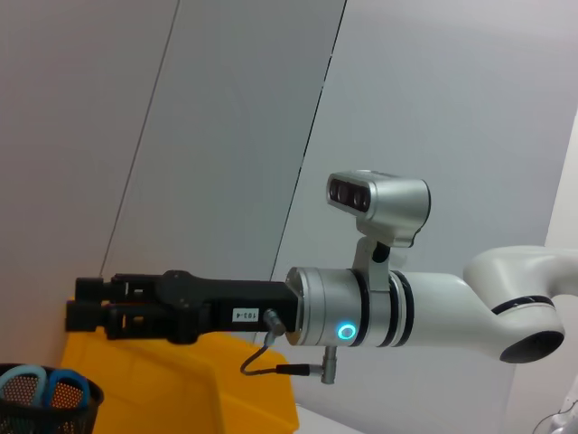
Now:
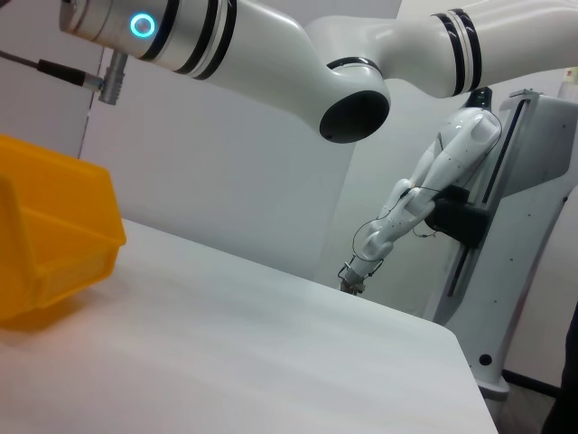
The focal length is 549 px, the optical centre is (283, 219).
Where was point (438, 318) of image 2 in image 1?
out of view
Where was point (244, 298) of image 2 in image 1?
out of view
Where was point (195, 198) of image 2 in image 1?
[358, 384]
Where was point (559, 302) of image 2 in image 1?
out of view
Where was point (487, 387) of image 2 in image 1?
out of view
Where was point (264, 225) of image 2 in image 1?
[429, 416]
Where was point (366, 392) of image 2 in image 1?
out of view
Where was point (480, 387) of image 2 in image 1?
out of view
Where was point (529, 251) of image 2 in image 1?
out of view
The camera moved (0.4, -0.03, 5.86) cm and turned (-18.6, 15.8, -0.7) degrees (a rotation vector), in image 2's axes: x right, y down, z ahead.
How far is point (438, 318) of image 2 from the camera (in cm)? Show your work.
In image 1: out of view, so can't triangulate
Estimated depth ~ 207.2 cm
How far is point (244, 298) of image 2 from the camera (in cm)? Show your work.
In image 1: out of view, so can't triangulate
Estimated depth ~ 64.6 cm
